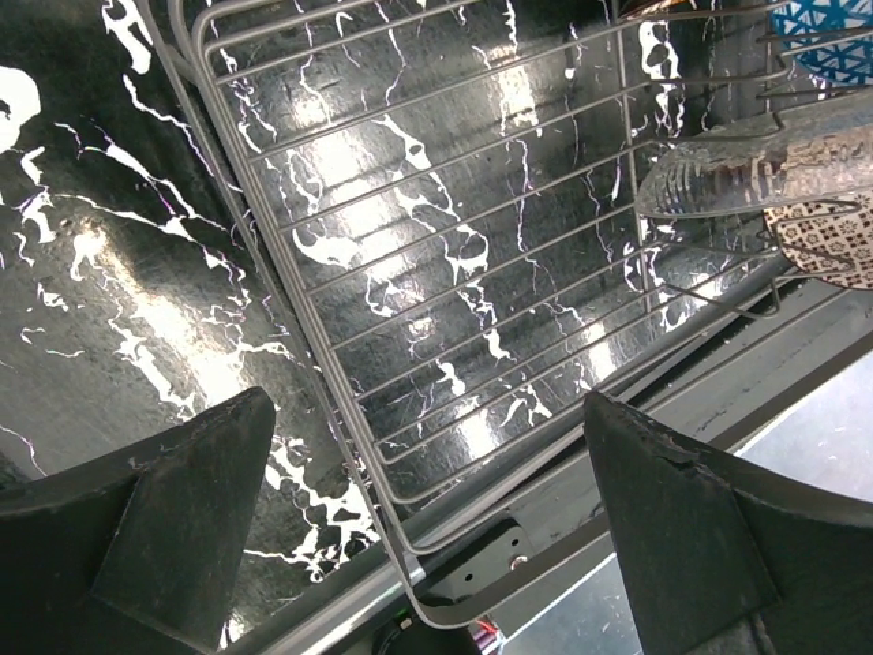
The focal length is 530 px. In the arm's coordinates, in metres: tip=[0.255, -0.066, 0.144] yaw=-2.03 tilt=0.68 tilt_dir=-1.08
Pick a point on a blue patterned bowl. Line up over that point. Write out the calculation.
Blue patterned bowl: at (843, 62)
Spot straight below the gripper: (320, 291)
Gap right in the picture ≈ 0.314 m
Gap up in the picture ≈ 0.122 m
Picture right, in the arm's axes = (cos(yaw), sin(yaw)) = (cos(-2.03), sin(-2.03)) = (-0.443, -0.896)
Picture up, in the arm's axes = (-sin(yaw), cos(yaw)) = (0.896, -0.443)
Move = gap right · picture right + gap up · picture up = 0.314 · (-0.443, -0.896) + 0.122 · (0.896, -0.443) = (-0.030, -0.335) m
Goal = tip + move = (0.255, -0.066) + (-0.030, -0.335) = (0.225, -0.401) m
Length of the move = √((-0.030)² + (-0.335)²) = 0.336 m
Lined up to begin with (within 0.02 m)? 0.336 ≥ 0.02, so no
